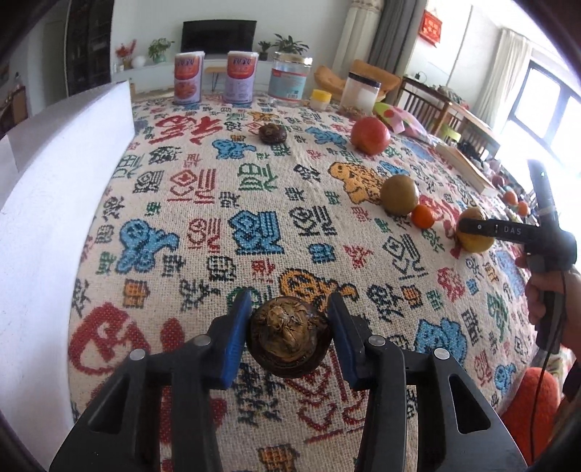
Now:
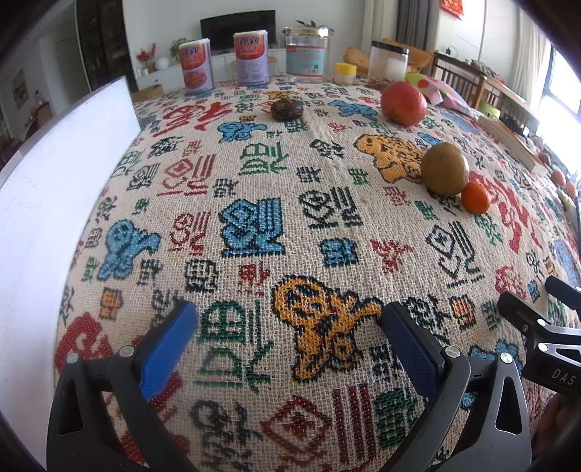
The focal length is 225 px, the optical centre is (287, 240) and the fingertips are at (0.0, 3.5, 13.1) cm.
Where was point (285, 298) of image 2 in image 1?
[288, 284]
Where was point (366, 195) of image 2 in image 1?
[338, 213]
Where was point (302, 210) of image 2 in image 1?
[292, 222]
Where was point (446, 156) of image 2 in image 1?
[401, 185]
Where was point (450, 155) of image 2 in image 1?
[405, 185]
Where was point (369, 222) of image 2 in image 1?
[341, 232]
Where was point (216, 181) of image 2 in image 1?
[221, 193]
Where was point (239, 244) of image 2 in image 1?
[249, 245]
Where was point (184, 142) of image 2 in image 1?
[183, 153]
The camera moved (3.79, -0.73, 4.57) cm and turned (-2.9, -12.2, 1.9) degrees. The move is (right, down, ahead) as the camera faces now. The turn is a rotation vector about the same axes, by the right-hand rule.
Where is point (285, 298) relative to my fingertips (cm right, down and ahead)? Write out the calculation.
Same point in image 1: (288, 284)
Lens distortion: small
Corrected for the turn = (288, 284) rotated by (2.9, 12.2, -1.9) degrees = (338, 272)
Parallax in x = 338 - 285 = 53 px
Pixels from centre = 338 - 287 = 51 px
Depth = (focal length * move right - pixels from centre * move ahead) / parallax = (225 * 3.79 - 51 * 4.57) / 53 = (852.75 - 233.07) / 53 = 619.68 / 53 = 11.7 cm
Right of the camera = (x - centre x) * depth / focal length = (285 - 287) * 11.7 / 225 = -0.1 cm
Down from the camera = (y - centre y) * depth / focal length = (298 - 240) * 11.7 / 225 = 3.0 cm
Offset = (right, down, depth) - fingertips = (-0.1, 3.0, 11.7) - (0.0, 3.5, 13.1) = (-0.1, -0.5, -1.4) cm
Between the fingers? yes
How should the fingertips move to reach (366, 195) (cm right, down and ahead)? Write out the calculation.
Same point in image 1: (338, 213)
Lens distortion: too large to triangulate
Estimated depth: about 16.4 cm
Right of the camera: about 6.1 cm
Down from the camera: about -3.4 cm
Offset = (right, down, depth) - fingertips = (6.1, -3.4, 16.4) - (0.0, 3.5, 13.1) = (6.1, -6.9, 3.3) cm
Between the fingers? no
